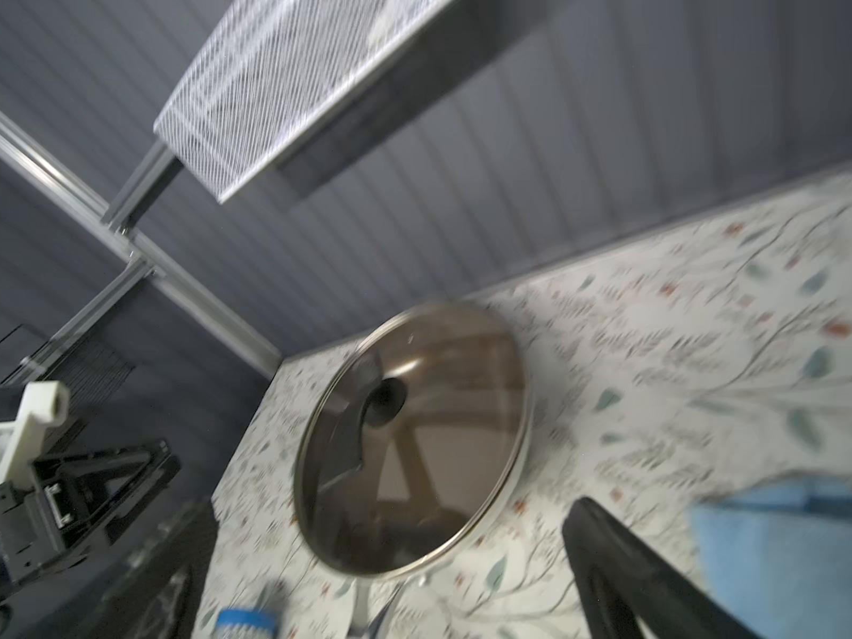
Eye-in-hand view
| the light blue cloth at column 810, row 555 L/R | right |
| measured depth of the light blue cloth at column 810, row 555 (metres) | 0.199 |
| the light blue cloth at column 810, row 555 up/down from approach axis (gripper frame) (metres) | 0.114 down |
